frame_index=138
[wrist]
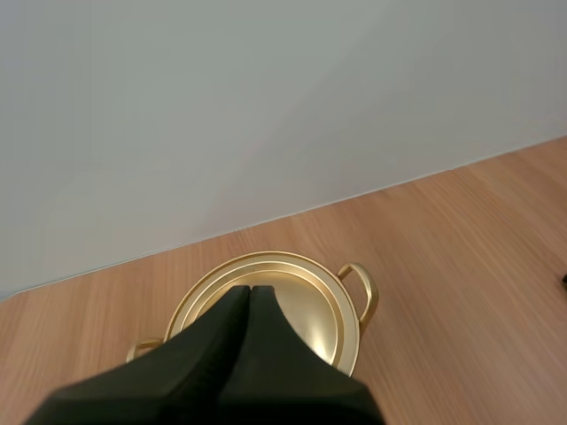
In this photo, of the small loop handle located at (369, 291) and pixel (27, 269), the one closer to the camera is the small loop handle located at (369, 291).
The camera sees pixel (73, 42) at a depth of 27 cm.
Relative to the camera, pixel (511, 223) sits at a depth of 41 cm.
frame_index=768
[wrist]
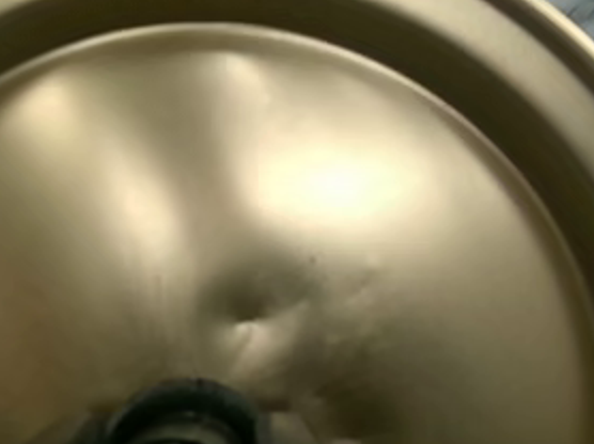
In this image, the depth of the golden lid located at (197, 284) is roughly 15 cm.
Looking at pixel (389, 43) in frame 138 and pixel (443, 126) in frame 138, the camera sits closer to pixel (389, 43) in frame 138.
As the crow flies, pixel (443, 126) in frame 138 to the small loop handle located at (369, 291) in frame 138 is 27 cm.
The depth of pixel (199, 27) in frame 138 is 29 cm.
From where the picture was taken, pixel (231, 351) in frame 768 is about 15 cm away.
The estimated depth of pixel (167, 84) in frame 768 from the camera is 16 cm.
